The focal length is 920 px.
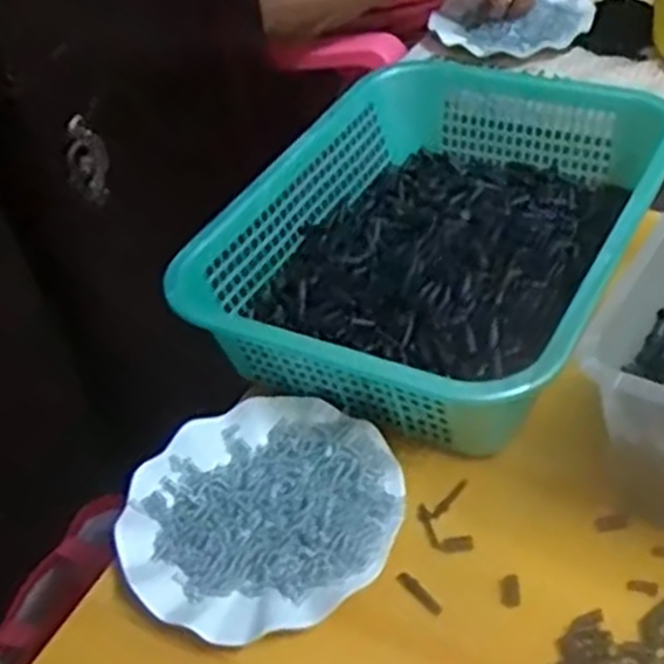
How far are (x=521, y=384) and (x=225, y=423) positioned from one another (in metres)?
0.225

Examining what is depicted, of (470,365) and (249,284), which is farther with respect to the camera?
(249,284)

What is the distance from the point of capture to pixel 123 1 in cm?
88.5

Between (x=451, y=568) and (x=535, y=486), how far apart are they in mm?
83

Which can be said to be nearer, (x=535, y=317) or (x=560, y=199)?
(x=535, y=317)

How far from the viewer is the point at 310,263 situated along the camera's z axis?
0.732 metres

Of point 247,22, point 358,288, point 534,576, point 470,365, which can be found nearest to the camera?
point 534,576

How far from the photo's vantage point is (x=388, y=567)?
0.572 m

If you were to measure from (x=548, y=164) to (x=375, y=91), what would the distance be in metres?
0.171

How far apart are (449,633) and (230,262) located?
0.324m

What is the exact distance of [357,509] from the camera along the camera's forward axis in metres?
0.585

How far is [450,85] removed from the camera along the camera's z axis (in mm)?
838

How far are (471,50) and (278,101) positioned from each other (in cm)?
24.6

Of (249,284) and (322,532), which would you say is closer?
(322,532)

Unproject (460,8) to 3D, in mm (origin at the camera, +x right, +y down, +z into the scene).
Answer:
(159, -400, 1135)

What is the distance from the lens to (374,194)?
83.6 centimetres

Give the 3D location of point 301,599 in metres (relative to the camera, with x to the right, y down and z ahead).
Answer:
(-0.018, 0.160, 0.551)

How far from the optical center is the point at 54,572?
944mm

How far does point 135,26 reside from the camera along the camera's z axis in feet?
3.056

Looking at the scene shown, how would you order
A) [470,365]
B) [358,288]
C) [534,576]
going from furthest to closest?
1. [358,288]
2. [470,365]
3. [534,576]

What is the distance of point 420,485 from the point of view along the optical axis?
613 mm

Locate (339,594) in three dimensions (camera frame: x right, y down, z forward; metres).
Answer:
(0.005, 0.157, 0.547)

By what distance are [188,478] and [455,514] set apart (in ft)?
0.595
